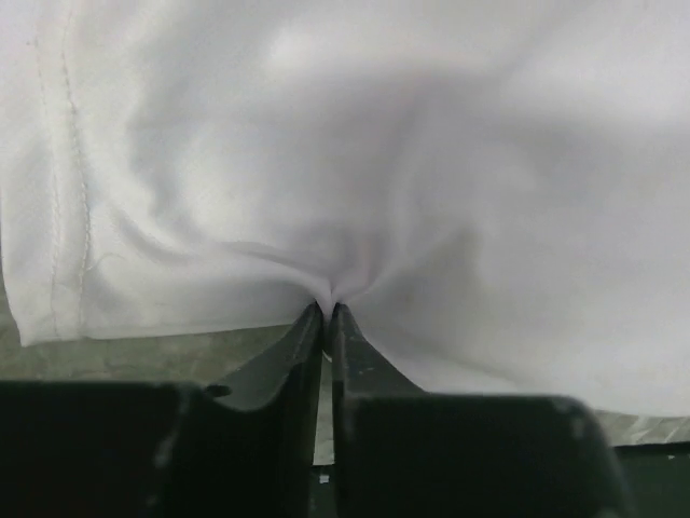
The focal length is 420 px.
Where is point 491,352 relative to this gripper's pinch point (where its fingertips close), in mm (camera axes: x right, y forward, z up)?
(65, 18, -18)

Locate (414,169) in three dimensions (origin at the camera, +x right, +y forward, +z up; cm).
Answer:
(2.3, 13.5, 2.9)

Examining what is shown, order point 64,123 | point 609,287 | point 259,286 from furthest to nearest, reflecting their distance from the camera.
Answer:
1. point 609,287
2. point 259,286
3. point 64,123

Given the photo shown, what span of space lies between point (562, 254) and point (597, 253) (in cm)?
1.4

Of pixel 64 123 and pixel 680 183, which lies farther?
pixel 680 183

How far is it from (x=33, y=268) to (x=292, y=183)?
0.273ft

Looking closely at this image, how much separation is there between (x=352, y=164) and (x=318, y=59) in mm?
31

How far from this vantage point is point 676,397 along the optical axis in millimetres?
192

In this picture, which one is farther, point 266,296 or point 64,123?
point 266,296

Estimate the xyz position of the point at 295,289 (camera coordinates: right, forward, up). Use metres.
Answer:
(-0.016, 0.144, -0.010)

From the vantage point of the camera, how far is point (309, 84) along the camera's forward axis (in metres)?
0.121

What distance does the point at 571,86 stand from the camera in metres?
0.130

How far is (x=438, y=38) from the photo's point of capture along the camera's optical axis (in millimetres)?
120

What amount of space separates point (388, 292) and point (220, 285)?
0.190ft

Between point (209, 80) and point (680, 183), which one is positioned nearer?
point (209, 80)

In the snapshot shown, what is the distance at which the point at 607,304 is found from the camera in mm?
164

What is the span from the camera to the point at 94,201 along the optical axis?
12.3 cm

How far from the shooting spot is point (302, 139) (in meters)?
0.127

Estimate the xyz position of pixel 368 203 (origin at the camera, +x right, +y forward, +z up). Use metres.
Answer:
(0.008, 0.138, 0.019)

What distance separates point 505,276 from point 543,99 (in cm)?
6.1

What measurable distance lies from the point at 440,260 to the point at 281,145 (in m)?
0.066

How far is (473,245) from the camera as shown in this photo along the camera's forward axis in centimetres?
14.7

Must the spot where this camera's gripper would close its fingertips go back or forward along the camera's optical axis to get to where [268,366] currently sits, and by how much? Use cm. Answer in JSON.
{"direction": "back", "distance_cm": 6.0}

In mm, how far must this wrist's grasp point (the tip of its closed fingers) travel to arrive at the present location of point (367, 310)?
15

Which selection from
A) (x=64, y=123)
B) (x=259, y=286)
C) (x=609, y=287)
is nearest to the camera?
(x=64, y=123)

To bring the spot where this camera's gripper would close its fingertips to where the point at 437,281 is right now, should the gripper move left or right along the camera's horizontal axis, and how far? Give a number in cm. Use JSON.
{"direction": "right", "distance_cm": 3.9}

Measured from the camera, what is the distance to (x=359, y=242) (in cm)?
14.3
